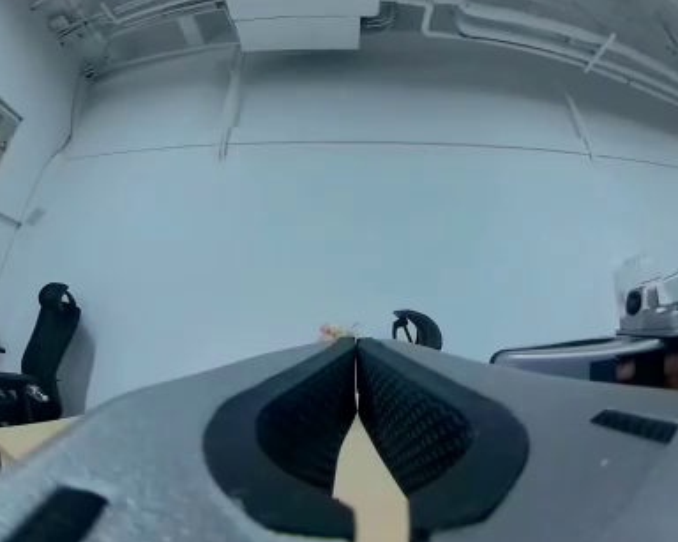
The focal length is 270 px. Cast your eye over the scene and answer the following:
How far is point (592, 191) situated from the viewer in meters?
1.345

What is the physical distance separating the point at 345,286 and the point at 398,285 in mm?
264

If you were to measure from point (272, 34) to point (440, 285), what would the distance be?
6.259ft

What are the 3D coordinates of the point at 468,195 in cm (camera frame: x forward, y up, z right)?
(139.2, 41.5, 75.2)

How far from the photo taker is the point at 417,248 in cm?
135.9

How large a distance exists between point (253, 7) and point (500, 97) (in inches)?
73.58

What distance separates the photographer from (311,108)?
5.082 feet

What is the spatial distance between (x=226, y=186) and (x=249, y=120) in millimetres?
511

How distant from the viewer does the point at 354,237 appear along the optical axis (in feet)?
4.549

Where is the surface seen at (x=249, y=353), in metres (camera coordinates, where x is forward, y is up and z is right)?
(1.317, -0.420, -0.436)

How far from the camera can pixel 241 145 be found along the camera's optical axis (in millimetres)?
1526

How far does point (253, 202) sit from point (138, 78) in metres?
1.934

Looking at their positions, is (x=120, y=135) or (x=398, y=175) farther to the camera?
(x=120, y=135)

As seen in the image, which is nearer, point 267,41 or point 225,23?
point 267,41

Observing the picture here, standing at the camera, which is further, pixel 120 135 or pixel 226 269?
pixel 120 135

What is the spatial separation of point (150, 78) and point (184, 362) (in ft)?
7.725

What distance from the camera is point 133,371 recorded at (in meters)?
1.327

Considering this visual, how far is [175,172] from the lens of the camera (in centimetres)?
151.9

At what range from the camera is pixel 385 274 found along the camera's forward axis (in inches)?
52.95

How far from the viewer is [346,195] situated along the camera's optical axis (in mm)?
1431

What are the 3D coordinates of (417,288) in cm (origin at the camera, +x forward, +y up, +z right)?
(132.4, -9.6, 39.0)
